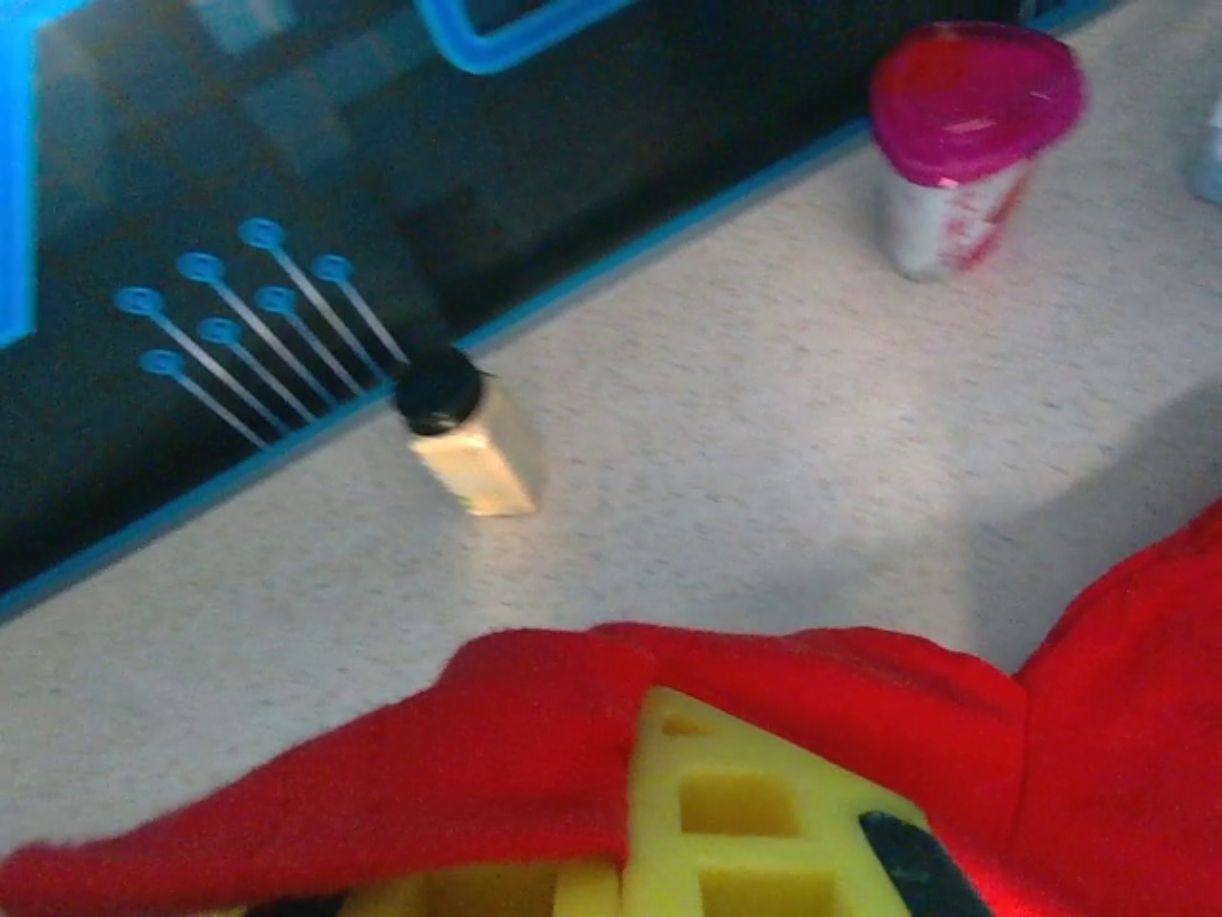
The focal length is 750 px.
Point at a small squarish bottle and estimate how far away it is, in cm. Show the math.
Position in the image: (472, 438)
Opposite edges: (430, 470), (515, 405)
Size in pixels = √((515 - 430)² + (470 - 405)²) = 107 px
Physical size ≈ 5.3 cm
Distance from the camera = focal length × physical size / size in pixels = 750 × 5.3 / 107 = 37.1 cm
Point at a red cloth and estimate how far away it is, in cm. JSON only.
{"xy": [1066, 778], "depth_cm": 27.3}
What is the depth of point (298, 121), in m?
0.360
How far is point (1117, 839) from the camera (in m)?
0.255
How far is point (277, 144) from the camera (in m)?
0.363
